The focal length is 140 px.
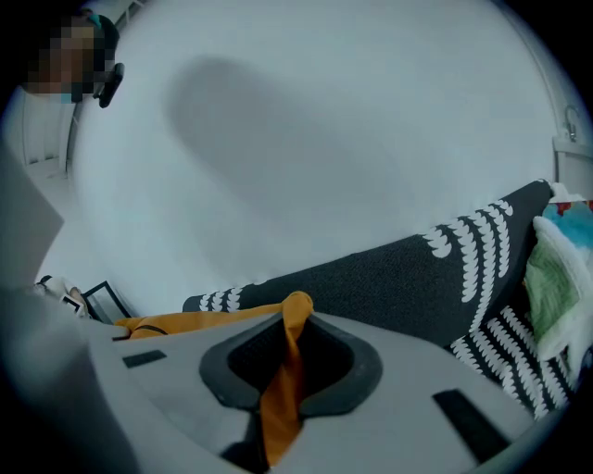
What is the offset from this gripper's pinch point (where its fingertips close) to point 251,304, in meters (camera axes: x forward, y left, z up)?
(0.183, 0.096, -0.093)

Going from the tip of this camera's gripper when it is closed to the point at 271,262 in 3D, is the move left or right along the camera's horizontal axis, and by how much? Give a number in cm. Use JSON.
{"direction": "left", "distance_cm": 5.2}

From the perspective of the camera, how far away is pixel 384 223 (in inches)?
9.28

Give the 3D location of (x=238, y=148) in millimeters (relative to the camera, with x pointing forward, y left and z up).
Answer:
(229, 112, 174)

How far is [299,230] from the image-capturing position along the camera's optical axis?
27.1 centimetres

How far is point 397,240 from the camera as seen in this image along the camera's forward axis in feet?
0.79

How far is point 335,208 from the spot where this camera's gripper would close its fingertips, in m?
0.19

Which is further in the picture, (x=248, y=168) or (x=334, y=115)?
(x=248, y=168)

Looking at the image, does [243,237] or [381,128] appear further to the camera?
[243,237]

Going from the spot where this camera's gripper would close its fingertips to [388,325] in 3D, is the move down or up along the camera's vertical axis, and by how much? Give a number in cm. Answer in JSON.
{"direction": "down", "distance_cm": 9.3}

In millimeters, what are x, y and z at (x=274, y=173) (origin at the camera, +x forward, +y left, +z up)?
(238, 41, 119)

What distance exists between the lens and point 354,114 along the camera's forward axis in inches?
6.94

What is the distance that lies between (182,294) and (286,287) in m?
0.47

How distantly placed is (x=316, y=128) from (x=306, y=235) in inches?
7.66

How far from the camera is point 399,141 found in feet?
0.58

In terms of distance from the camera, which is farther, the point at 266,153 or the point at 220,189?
the point at 220,189

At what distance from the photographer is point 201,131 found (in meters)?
0.22

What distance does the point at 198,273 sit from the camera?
1.232 ft

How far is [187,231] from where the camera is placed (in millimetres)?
327

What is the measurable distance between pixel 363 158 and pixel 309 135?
9.8cm

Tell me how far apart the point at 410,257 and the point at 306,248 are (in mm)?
196

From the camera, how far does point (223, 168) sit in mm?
249

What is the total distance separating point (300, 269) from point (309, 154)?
230 mm

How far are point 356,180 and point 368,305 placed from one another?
0.707 feet

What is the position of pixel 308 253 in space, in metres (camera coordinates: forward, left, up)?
(0.285, -0.022, -0.029)
